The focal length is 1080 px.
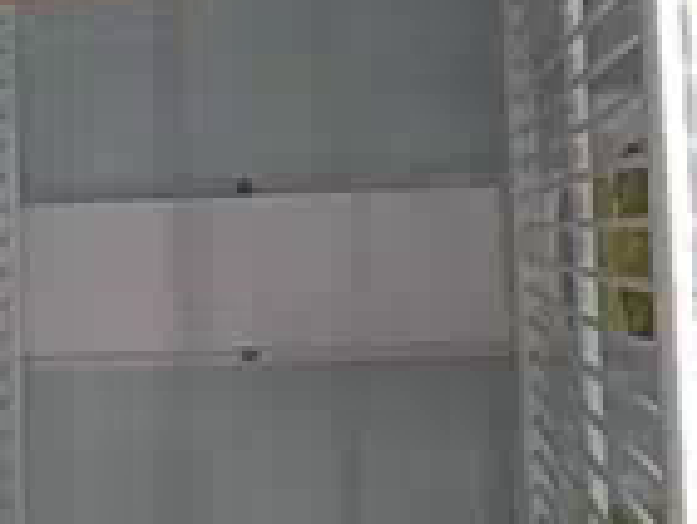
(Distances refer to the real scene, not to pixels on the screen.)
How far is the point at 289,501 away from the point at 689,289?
398 mm

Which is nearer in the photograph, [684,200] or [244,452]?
[684,200]

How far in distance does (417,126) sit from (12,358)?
0.256 m

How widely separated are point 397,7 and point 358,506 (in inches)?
10.90

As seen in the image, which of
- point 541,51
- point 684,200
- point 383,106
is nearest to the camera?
point 684,200

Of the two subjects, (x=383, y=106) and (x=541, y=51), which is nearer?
(x=541, y=51)

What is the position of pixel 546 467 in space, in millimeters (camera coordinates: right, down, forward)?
(101, 104, 560)

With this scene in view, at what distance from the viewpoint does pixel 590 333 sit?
1.343ft

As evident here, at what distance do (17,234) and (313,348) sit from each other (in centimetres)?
17.6

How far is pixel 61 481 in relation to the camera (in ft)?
2.000

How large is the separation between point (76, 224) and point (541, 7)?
279 mm

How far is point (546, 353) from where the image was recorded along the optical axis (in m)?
0.542

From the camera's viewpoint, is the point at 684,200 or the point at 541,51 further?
the point at 541,51

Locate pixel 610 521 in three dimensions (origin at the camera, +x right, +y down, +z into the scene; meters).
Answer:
(0.097, 0.095, 0.404)

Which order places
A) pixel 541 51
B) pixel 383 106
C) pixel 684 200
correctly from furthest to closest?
pixel 383 106 → pixel 541 51 → pixel 684 200

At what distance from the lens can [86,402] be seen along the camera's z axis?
0.607 metres

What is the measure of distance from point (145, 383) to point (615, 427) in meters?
0.277

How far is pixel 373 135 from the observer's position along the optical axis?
23.44 inches

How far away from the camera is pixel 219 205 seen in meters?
0.595

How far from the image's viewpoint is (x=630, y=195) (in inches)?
12.59

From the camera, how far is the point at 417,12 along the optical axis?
1.937 ft

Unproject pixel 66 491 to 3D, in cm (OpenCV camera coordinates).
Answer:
(-15.6, 12.6, 61.0)

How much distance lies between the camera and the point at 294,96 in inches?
23.51
